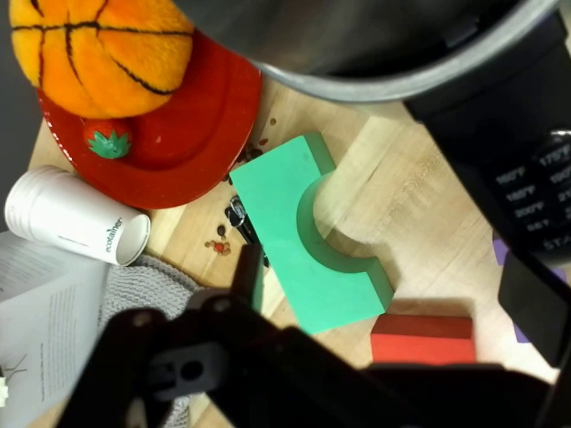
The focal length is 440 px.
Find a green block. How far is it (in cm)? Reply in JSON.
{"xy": [336, 286], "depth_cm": 35.0}
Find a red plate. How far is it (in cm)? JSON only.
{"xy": [191, 134], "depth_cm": 40.4}
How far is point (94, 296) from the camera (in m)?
0.474
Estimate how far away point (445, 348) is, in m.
0.330
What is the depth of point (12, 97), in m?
1.929
